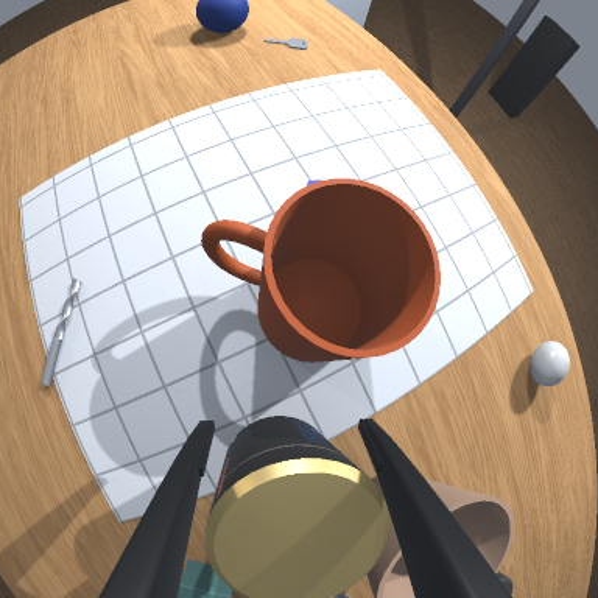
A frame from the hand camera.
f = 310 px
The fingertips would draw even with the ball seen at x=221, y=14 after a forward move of 21.1 centimetres.
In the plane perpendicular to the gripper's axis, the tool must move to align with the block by 5.3 centimetres left and 14.3 centimetres down.
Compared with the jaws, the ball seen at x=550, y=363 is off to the right.
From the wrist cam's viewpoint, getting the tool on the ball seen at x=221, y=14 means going up.
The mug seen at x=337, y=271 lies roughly 13.0 centimetres from the fingertips.
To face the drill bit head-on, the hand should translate 16.9 centimetres left and 0.9 centimetres up.
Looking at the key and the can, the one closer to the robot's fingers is the can.
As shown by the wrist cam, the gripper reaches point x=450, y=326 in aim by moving up.
